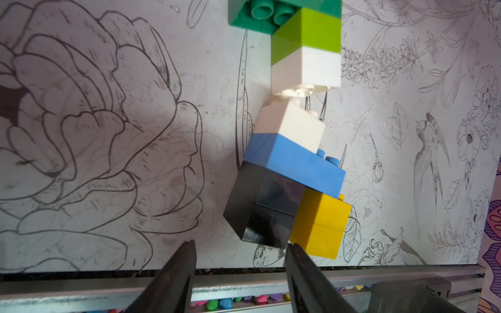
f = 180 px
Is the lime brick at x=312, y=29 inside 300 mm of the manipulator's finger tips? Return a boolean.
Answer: True
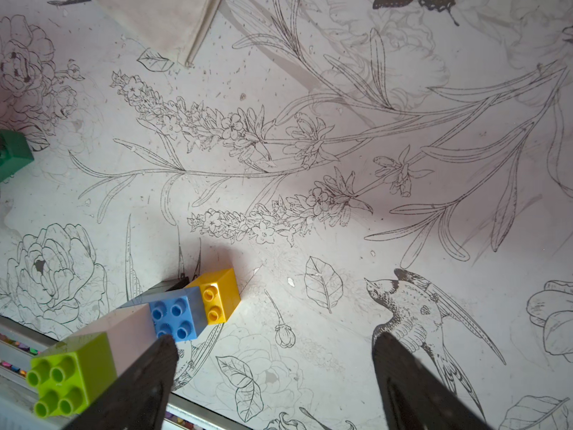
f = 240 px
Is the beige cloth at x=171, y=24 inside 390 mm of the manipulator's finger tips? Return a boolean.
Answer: True
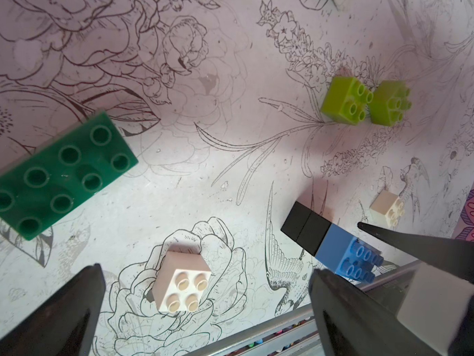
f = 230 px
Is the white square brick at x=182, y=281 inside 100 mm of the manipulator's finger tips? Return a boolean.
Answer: True
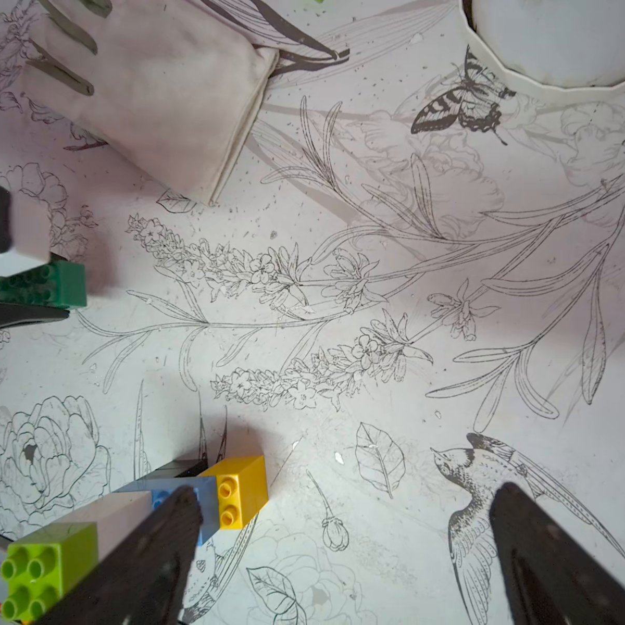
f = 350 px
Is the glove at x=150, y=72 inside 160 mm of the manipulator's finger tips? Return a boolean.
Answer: False
